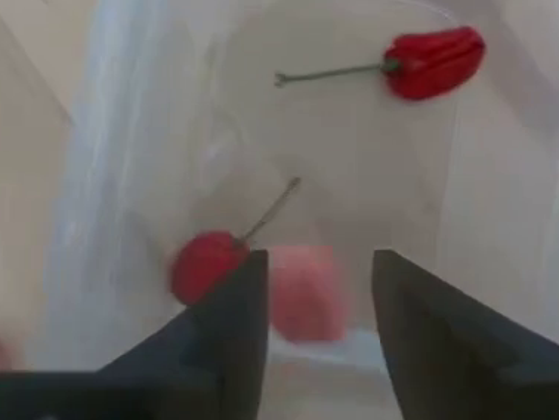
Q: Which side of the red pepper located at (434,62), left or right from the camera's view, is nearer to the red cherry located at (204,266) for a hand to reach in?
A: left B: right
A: A: left
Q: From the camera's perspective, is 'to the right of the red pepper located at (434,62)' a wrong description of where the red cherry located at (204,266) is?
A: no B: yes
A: B: yes
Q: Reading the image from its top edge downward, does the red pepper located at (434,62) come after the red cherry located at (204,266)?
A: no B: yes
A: A: no
